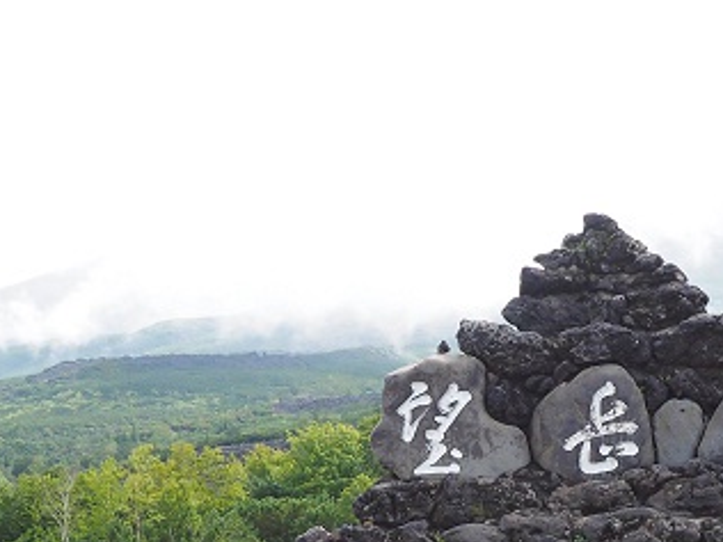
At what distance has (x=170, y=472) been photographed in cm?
2981

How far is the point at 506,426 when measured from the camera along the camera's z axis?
11.4 meters

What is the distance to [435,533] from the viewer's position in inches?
437

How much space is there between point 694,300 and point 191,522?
14.6 metres

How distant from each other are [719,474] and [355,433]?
22.9m

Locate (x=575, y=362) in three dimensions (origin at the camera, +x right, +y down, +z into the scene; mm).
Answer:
(2369, 1047, 11414)

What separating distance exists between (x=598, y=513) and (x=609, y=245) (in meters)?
3.18

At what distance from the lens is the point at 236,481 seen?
31.2 m

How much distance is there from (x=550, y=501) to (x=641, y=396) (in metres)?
1.54

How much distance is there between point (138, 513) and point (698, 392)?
53.8ft

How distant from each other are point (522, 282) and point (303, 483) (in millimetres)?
19710

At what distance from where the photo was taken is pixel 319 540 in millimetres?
11085

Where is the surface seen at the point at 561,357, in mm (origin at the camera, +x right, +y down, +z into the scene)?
(2221, 999, 11437)

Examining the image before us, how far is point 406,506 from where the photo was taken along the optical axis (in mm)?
11191

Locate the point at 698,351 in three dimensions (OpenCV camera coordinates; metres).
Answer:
(3.70, 0.91, 11.34)

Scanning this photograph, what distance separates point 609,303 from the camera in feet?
38.7

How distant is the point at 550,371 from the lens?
1148cm

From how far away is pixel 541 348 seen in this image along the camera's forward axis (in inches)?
449
